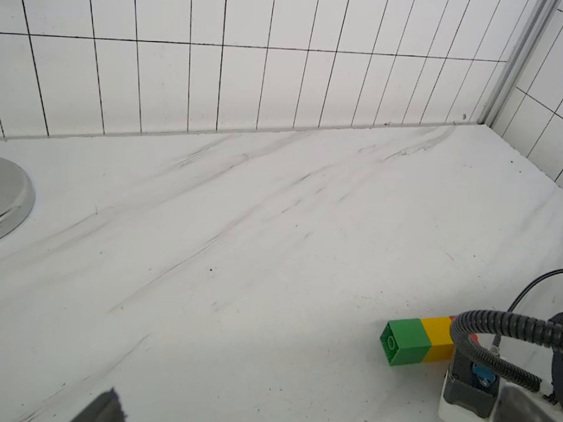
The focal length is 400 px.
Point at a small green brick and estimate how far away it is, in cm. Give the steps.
Location: (404, 337)
Opposite edges: (382, 344), (429, 339)
Size in the image = sqrt((429 - 382)^2 + (344 - 339)^2) = 47 px
Real size: about 4.8 cm
Distance = focal length * real size / size in the image = 400 * 4.8 / 47 = 40.9 cm
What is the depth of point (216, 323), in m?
0.410
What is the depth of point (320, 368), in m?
0.398
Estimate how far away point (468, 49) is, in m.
0.785
